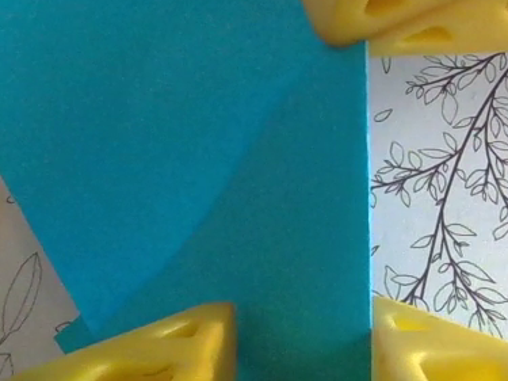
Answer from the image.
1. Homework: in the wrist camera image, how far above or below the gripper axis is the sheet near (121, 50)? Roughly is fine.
37 mm up
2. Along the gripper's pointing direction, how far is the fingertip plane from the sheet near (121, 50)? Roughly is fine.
roughly 45 mm
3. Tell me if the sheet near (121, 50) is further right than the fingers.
no
